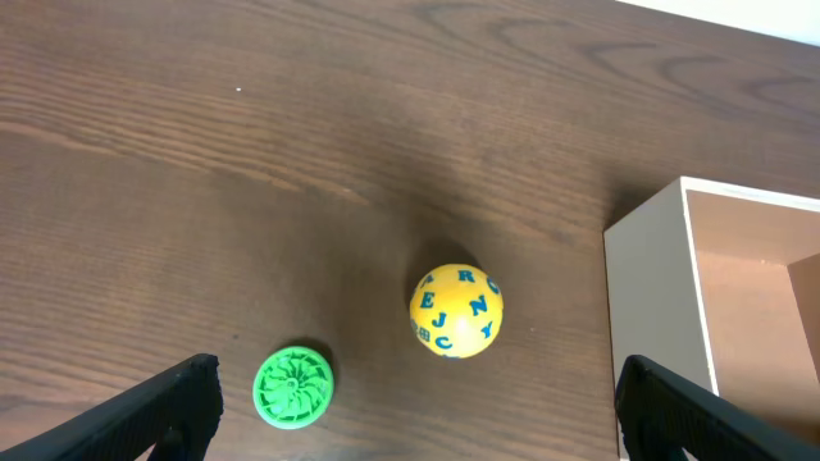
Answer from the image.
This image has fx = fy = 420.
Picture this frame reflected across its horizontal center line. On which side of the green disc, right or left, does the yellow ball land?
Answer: right
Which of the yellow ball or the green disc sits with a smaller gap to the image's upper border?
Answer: the yellow ball
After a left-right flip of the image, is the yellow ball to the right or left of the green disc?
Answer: left
